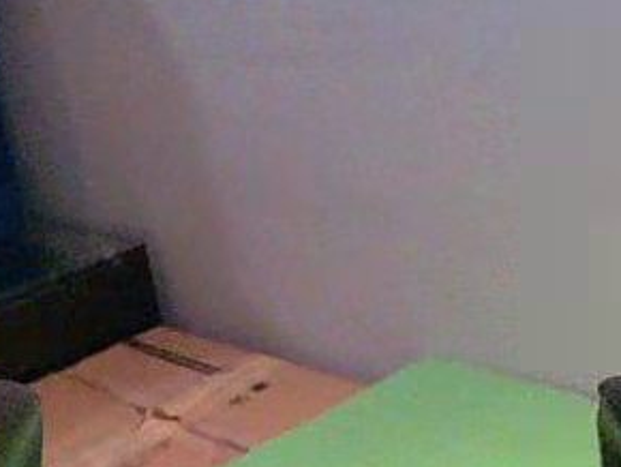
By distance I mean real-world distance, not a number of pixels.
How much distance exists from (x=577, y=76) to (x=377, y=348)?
13.05 inches

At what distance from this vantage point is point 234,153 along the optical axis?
0.914 metres

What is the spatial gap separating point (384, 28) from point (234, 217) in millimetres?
280

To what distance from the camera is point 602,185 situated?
0.666 m

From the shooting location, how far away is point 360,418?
72.5 cm

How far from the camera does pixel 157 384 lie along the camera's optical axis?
0.914 metres

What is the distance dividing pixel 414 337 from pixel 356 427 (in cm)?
14.7

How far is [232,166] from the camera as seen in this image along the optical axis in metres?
0.922

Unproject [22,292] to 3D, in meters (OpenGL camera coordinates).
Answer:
(-0.317, -0.065, -0.940)

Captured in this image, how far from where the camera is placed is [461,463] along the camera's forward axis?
0.647 m

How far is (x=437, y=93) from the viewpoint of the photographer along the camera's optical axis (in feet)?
2.425

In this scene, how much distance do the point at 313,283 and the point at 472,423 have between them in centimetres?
25.3

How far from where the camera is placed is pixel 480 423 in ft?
2.297

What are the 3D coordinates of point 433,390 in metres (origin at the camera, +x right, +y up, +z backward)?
(0.108, -0.139, -0.758)

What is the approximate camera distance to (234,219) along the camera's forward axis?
0.944 metres

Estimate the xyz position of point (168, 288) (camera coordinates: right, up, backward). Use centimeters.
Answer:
(-17.4, -6.8, -105.6)
